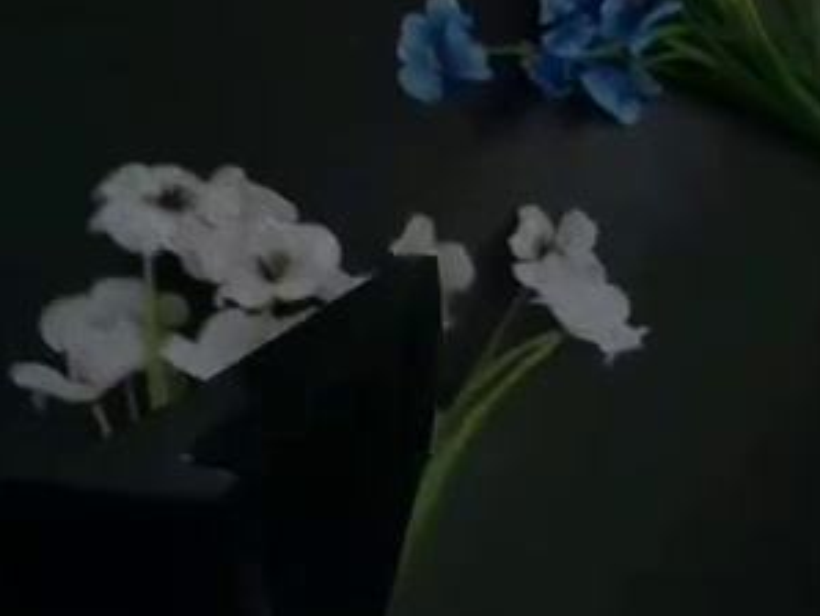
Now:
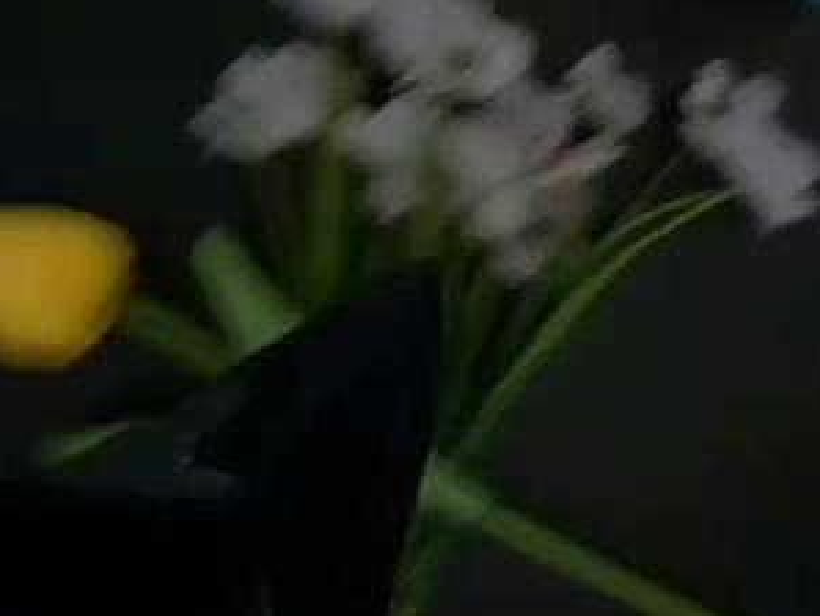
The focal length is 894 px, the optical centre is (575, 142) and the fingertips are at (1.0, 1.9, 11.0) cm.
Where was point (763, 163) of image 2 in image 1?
[590, 298]
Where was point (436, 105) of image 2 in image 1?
[258, 312]
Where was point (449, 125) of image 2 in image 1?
[275, 326]
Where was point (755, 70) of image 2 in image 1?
[566, 208]
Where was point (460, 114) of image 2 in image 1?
[284, 314]
